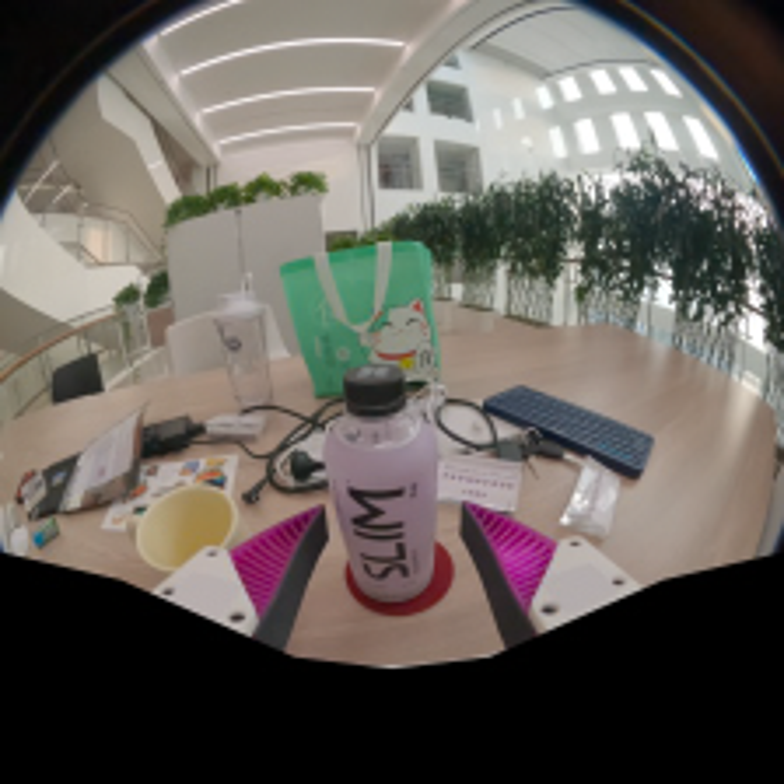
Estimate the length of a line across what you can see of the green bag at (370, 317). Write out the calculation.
Actual span ≈ 23.5 cm
Edge pixels: (296, 328), (431, 308)
Span in pixels = √((431 − 296)² + (328 − 308)²) = 136 px
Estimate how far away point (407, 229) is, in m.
3.864
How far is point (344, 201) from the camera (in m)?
5.692
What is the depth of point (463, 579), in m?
0.207
